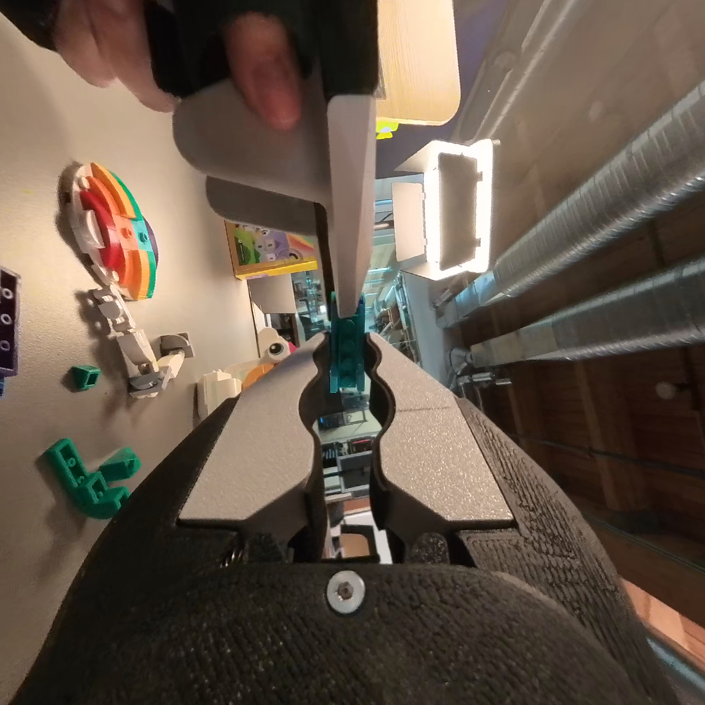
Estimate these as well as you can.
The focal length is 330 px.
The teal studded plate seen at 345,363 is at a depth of 13.8 centimeters.
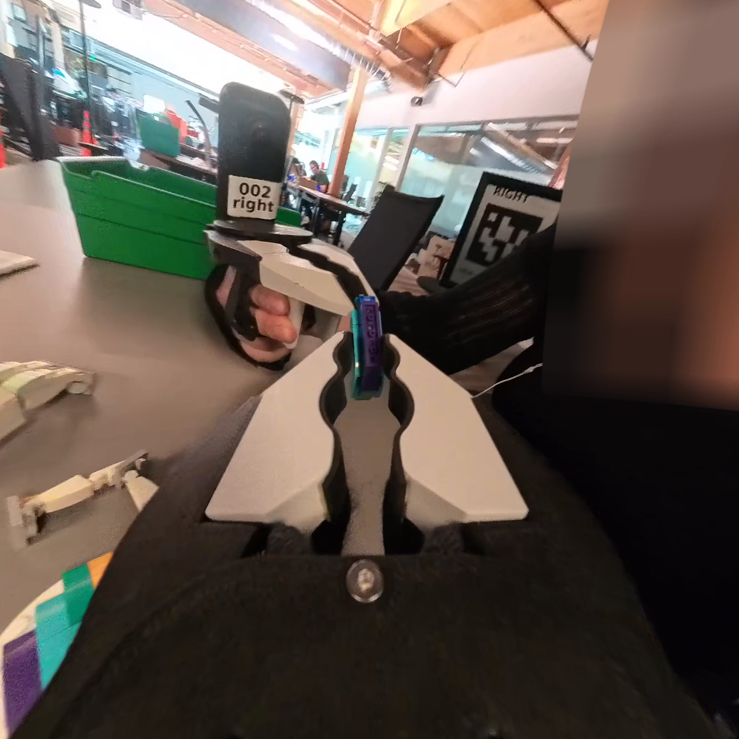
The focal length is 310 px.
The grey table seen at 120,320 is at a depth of 29.6 centimeters.
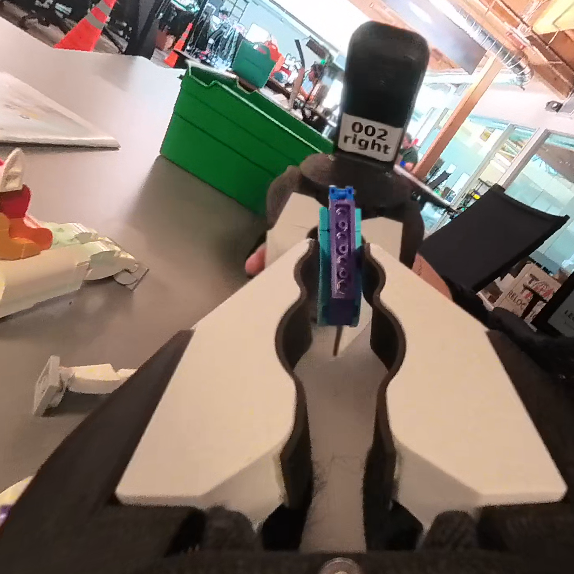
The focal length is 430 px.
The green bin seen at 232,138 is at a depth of 48.5 centimeters.
